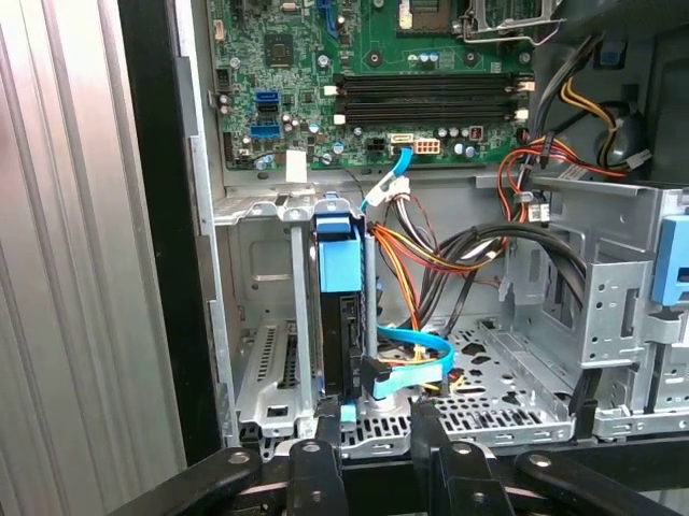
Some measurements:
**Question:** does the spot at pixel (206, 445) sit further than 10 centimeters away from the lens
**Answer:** yep

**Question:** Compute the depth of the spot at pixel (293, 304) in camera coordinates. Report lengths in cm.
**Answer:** About 39.2 centimeters from the camera.

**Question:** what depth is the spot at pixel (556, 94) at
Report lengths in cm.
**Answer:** The camera is 33.7 centimeters from the spot at pixel (556, 94).

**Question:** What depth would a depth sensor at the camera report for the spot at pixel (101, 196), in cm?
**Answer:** The depth is 35.8 centimeters.

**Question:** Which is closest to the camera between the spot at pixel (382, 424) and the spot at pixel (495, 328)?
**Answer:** I'd say the spot at pixel (382, 424).

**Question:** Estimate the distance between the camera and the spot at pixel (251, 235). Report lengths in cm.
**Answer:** 37.5 centimeters or so.

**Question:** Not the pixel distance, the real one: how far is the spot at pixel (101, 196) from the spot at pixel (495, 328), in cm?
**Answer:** I'd say 37.1 centimeters.

